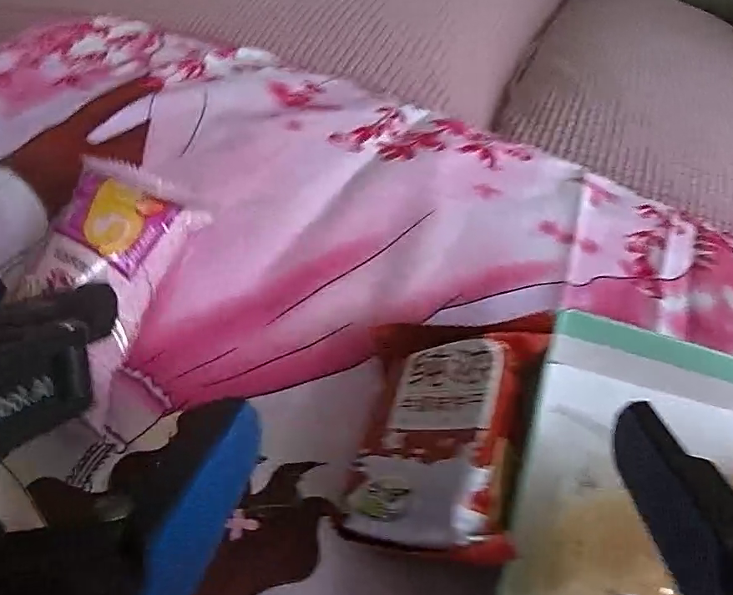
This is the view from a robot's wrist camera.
Question: Report the depth difference of point (609, 421) with respect to point (224, 461).
A) 2.5 cm B) 7.8 cm C) 4.4 cm
Answer: B)

Question: Is point (698, 570) at a shallower depth than point (245, 16)?
A) No B) Yes
Answer: B)

Question: Determine whether point (182, 177) is positioned farther from the camera than point (355, 524).
A) Yes B) No
Answer: A)

Question: What depth does the camera see point (576, 350) at?
A) 29.2 cm B) 17.6 cm
Answer: B)

Question: How far is point (698, 570) to point (182, 177)?
A) 2.6 cm B) 23.7 cm C) 5.4 cm D) 11.3 cm
Answer: B)

Question: Not the pixel distance, the real one: how far is point (224, 461) from point (576, 350)?
A) 13.4 cm B) 25.0 cm
Answer: A)

